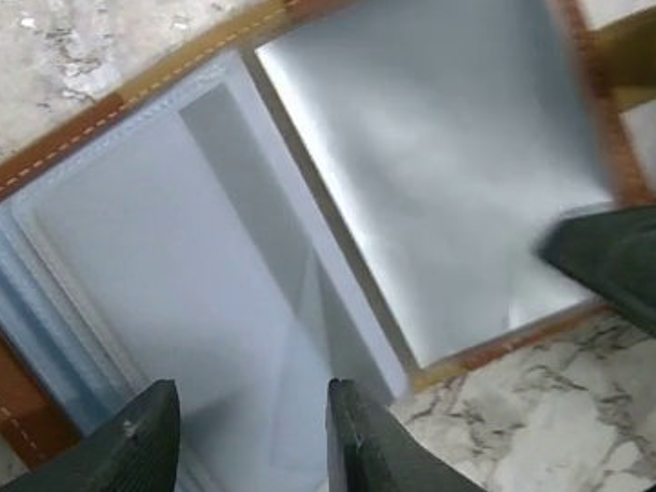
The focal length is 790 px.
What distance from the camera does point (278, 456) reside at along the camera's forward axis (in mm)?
177

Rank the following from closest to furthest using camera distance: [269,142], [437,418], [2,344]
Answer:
1. [2,344]
2. [269,142]
3. [437,418]

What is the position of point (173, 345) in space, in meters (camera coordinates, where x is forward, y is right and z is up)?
(0.162, -0.032, -0.021)

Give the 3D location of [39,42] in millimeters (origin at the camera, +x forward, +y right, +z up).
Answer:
(151, -56, 39)

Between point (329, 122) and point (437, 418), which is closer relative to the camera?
point (329, 122)

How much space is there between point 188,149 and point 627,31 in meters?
0.11

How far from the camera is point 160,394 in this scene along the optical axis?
12.9cm

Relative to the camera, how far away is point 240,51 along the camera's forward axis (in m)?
0.17

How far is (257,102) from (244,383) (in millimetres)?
61

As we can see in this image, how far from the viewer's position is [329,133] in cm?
17.9

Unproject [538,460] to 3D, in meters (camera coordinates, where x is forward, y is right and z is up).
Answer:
(0.244, 0.065, -0.067)

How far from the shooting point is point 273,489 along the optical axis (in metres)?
0.18

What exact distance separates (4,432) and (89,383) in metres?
0.02

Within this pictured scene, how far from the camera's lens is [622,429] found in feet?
0.88

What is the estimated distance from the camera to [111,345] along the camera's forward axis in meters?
0.15

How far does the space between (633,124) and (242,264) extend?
0.506 feet

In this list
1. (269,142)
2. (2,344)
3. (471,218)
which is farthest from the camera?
(471,218)

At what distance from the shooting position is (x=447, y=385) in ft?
0.72

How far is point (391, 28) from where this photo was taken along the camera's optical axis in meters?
0.18

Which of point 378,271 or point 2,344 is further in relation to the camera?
point 378,271

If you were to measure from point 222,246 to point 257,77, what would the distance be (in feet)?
0.12

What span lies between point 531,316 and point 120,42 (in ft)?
0.40

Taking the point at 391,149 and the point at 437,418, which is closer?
the point at 391,149
